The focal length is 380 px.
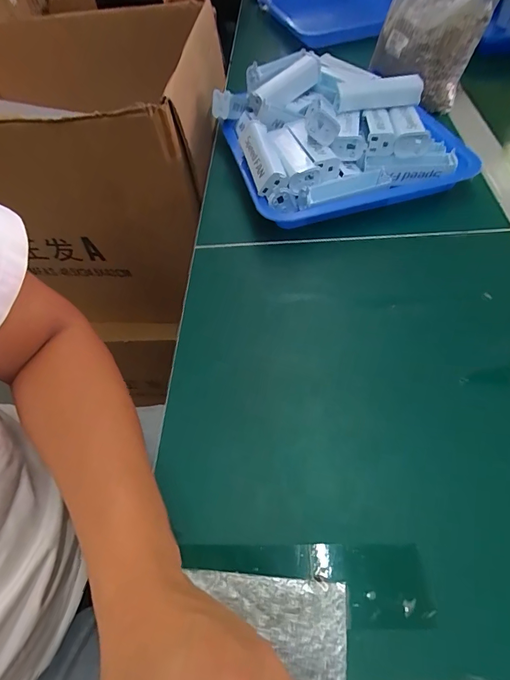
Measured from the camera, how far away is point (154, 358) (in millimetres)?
719

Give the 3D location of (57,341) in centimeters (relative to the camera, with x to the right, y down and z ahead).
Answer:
(-15.7, 0.1, 30.0)

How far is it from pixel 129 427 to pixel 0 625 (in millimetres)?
148

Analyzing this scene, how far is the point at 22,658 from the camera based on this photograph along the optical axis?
11.15 inches

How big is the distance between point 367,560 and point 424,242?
320mm

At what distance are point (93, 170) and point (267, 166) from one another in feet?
0.78

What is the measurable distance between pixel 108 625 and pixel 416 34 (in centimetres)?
69.9

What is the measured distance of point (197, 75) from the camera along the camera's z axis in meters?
0.53

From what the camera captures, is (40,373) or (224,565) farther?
(40,373)

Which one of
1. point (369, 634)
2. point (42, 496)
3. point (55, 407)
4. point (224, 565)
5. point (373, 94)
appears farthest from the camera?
point (373, 94)

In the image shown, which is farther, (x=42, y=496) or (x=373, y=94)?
(x=373, y=94)

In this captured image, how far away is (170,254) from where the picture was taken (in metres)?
0.59

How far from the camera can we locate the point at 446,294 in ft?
1.21

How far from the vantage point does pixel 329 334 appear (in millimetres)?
361

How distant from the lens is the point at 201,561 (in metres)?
0.25

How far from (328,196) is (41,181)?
38.1 centimetres

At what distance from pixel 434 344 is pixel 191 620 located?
0.930 ft

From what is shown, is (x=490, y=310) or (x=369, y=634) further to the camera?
(x=490, y=310)

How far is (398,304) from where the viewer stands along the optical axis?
0.37 meters

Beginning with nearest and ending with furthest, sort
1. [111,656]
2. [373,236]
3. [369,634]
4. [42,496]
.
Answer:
[111,656] → [369,634] → [42,496] → [373,236]

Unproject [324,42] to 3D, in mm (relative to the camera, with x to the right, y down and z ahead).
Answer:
(153, -651, 823)

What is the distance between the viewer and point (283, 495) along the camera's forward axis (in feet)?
0.90

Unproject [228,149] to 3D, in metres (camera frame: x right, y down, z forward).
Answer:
(-0.036, -0.257, 0.507)
